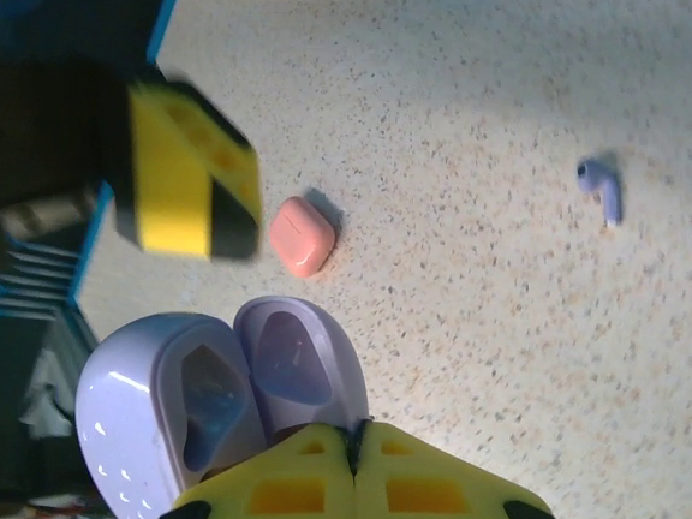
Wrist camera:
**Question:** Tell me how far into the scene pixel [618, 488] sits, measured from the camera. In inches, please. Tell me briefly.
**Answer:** 7 inches, roughly.

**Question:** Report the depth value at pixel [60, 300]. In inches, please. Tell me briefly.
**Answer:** About 29 inches from the camera.

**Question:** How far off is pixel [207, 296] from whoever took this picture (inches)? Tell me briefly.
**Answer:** Roughly 17 inches.

